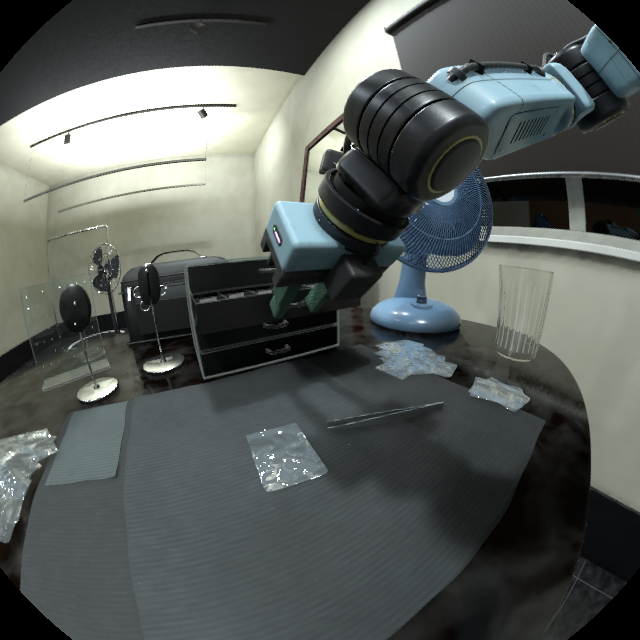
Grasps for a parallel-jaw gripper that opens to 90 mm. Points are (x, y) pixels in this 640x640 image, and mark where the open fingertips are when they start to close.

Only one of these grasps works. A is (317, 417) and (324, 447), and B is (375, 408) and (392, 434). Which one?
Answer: B

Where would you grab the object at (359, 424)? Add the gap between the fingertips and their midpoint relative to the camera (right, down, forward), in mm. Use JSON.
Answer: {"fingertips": [[376, 405], [399, 436]], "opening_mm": 53, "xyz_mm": [64, 96, 216]}

